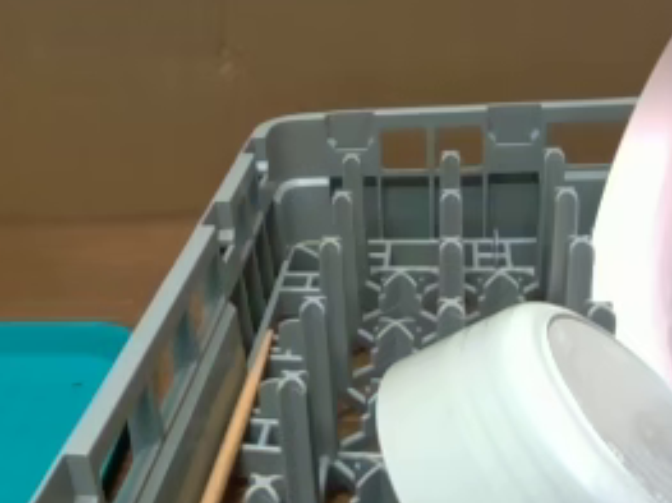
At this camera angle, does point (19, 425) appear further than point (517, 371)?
Yes

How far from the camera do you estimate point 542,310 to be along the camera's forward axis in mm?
248

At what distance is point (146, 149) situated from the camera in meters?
0.62

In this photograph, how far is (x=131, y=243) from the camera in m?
0.60

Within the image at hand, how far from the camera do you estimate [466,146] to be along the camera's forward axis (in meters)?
0.51

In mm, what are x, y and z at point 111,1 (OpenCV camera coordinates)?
(-159, -178, 570)

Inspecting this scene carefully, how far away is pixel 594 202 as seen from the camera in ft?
1.59

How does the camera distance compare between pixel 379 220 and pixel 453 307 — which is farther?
pixel 379 220

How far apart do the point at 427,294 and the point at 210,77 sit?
235mm

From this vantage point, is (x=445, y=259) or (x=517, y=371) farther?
(x=445, y=259)

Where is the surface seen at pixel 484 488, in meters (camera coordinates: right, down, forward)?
(0.035, 0.058, 0.209)

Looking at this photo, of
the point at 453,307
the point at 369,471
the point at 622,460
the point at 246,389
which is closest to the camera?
the point at 622,460

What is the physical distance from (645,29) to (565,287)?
0.735 feet

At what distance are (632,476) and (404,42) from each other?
40.6 cm

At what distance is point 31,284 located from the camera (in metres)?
0.55

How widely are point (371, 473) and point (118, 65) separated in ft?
1.26

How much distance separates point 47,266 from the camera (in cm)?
57.8

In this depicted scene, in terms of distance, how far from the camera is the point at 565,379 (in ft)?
0.72

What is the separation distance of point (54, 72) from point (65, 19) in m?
0.04

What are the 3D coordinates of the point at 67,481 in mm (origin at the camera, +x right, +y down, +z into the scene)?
(-76, 65, 226)

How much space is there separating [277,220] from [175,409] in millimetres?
211

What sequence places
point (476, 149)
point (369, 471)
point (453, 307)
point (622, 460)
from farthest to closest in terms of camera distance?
point (476, 149) > point (453, 307) > point (369, 471) > point (622, 460)

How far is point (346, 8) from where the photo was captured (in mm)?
558
